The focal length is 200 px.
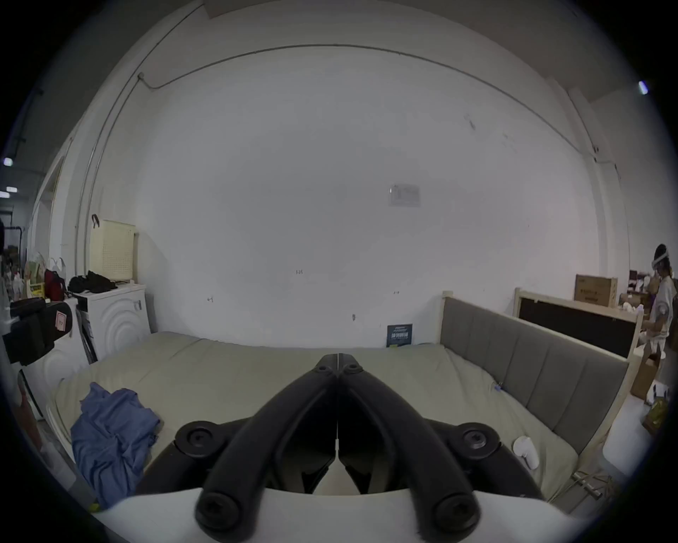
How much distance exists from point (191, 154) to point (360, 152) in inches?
51.97

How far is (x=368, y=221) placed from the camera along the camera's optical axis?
1.211 m

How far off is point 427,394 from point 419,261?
32.39 inches

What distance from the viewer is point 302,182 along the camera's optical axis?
1.180 metres

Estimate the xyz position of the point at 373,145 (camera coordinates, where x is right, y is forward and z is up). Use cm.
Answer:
(23.5, 118.9, 86.5)

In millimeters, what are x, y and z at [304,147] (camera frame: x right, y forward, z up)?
(-232, 1169, 829)

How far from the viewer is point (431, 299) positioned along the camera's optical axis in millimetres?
1244

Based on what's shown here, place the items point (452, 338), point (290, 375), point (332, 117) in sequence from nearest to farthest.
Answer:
point (290, 375)
point (452, 338)
point (332, 117)

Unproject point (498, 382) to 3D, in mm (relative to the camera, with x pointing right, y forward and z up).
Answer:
(648, 561, -451)

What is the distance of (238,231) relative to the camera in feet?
3.853

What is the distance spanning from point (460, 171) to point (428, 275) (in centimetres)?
84.7

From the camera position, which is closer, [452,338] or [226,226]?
[452,338]

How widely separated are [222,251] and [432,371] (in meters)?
1.397

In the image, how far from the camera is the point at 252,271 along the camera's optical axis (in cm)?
118.9

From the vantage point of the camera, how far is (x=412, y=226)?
122.2 cm

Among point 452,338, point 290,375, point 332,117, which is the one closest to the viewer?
point 290,375

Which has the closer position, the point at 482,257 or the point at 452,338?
the point at 452,338

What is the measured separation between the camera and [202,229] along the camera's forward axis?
116.0 centimetres

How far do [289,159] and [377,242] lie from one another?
79.6cm

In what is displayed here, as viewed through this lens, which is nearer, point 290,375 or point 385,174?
point 290,375

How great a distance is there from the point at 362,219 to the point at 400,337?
0.803 meters

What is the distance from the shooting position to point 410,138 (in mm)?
1193

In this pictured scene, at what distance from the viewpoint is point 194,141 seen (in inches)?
43.85
